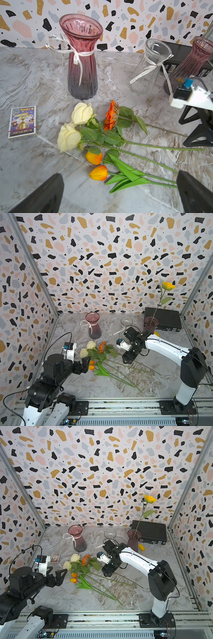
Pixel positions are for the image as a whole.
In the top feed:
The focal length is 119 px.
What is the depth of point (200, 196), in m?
0.07
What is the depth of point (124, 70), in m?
0.57
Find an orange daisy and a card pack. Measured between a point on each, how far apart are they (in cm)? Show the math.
Orange daisy: pixel (111, 115), depth ≈ 34.3 cm
Card pack: pixel (23, 121), depth ≈ 32.7 cm
Offset across the image ≈ 24.2 cm
Depth offset = 34.3 − 32.7 = 1.6 cm
Distance = √(offset across the image² + depth offset²) = √(24.2² + 1.6²) = 24.3 cm
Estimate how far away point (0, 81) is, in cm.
39.0
